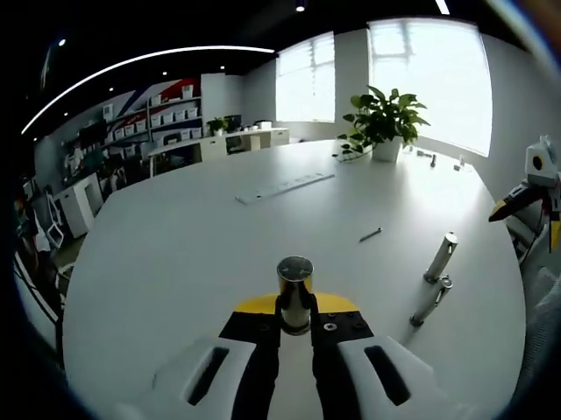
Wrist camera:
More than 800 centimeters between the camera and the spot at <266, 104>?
No
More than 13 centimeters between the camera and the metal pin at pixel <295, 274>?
No
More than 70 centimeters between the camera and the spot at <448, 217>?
No
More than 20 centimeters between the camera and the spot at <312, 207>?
Yes
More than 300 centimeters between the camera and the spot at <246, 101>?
Yes
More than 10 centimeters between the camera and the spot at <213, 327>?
Yes
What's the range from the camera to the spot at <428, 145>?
175 centimeters
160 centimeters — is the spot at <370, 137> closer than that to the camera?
Yes
